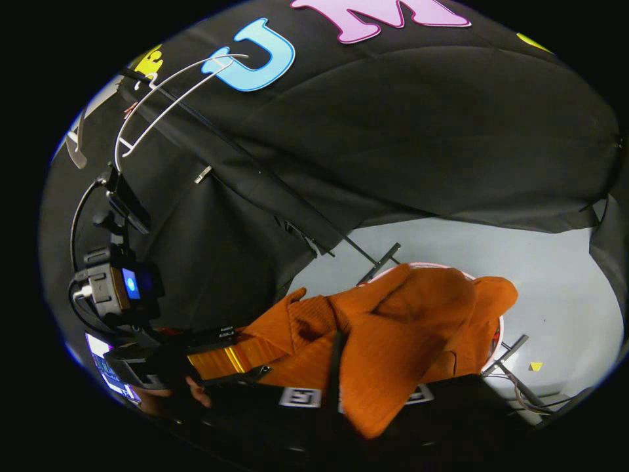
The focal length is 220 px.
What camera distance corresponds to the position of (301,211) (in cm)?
109.3

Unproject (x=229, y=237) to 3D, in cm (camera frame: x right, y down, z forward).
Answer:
(-45.5, 0.7, 106.1)

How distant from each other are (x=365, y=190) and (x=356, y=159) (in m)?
0.232

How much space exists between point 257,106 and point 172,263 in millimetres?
962

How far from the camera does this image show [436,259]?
3.080 feet

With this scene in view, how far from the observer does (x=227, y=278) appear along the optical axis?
45.35 inches

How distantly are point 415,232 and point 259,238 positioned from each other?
2.967ft

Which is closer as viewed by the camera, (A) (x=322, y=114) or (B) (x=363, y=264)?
(A) (x=322, y=114)

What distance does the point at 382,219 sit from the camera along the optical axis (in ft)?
4.117

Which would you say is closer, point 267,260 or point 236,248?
point 236,248

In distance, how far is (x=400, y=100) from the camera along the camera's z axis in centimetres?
46.6

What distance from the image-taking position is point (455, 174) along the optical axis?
26.05 inches

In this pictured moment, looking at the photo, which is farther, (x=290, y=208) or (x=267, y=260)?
(x=267, y=260)

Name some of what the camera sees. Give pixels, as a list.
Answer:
- hanger [158, 108]
- sweater [400, 327]

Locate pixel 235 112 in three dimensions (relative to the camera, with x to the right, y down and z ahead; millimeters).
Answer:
(-331, -536, 642)

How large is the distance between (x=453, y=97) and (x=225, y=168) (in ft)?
3.167

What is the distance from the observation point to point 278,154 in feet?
2.803

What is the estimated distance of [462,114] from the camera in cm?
41.6
